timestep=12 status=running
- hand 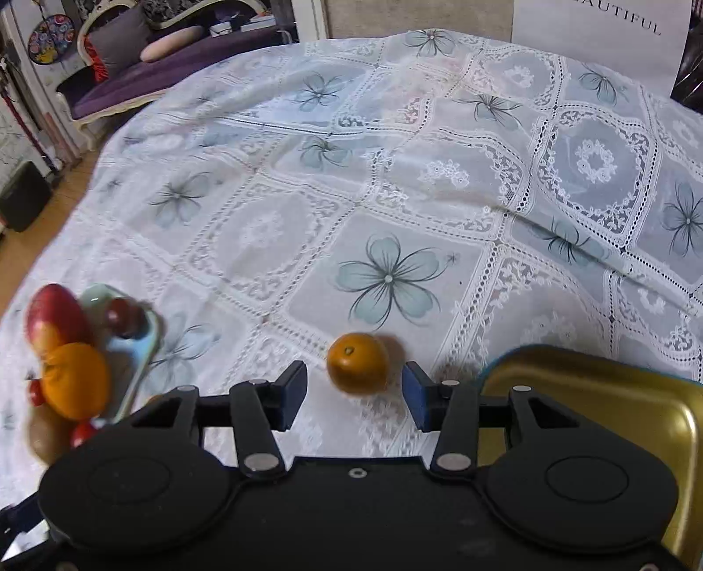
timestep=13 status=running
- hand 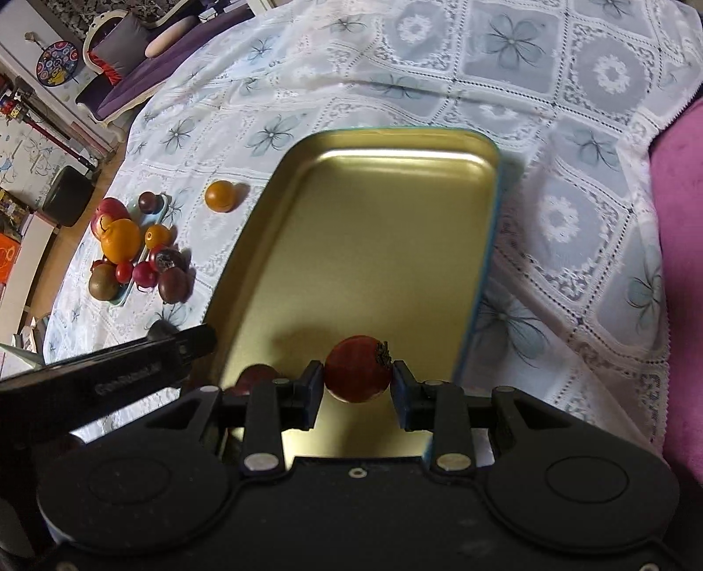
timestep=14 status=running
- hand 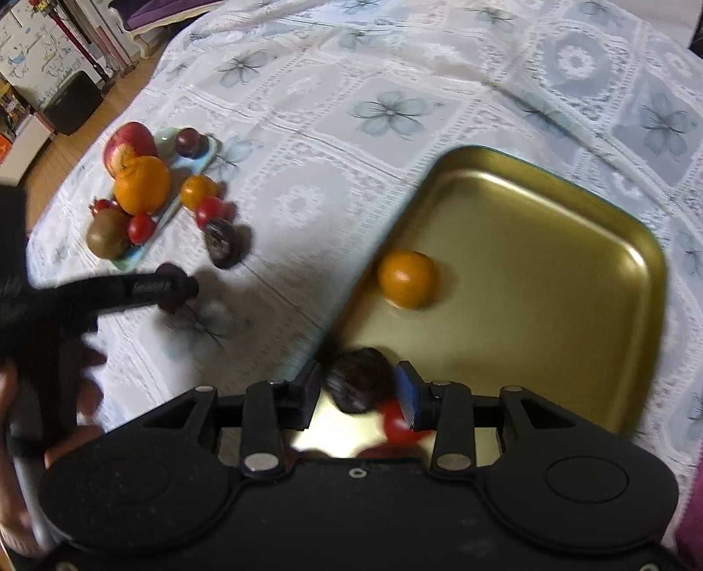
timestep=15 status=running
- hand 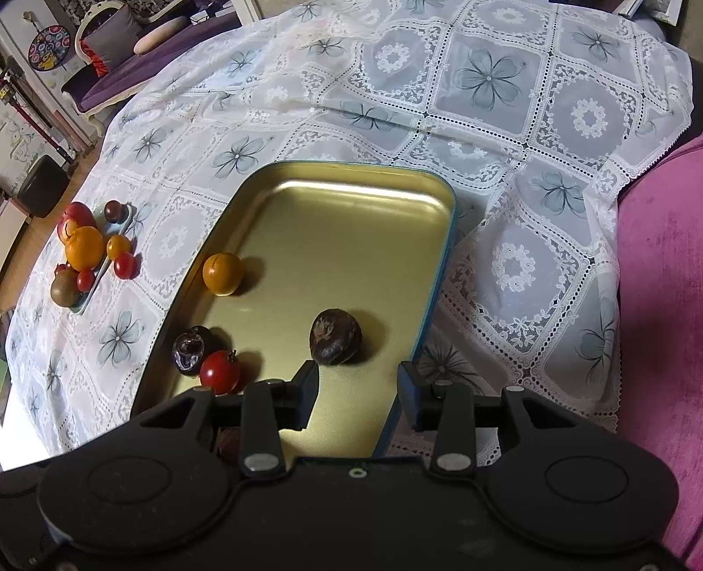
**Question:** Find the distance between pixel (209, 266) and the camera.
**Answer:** 261 mm

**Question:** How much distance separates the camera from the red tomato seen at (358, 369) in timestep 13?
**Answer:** 131 mm

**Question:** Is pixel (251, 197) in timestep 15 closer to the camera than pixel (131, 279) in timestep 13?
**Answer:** Yes

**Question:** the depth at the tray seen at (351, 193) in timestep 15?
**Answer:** 296 mm

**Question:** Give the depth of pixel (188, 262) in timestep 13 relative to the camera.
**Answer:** 351 mm

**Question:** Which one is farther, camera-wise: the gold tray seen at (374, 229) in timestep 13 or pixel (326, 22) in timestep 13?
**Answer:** Pixel (326, 22) in timestep 13

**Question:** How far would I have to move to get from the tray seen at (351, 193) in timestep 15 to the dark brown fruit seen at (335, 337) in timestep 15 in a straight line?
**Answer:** 148 mm

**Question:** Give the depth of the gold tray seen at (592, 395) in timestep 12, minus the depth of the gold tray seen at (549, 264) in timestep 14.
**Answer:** -48 mm

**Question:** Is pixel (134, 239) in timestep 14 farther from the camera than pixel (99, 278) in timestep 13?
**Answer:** No

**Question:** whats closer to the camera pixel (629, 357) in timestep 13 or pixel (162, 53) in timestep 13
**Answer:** Pixel (629, 357) in timestep 13

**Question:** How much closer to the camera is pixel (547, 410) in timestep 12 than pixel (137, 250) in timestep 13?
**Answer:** 334 mm

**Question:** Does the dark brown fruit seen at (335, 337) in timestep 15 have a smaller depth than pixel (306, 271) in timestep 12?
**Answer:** Yes

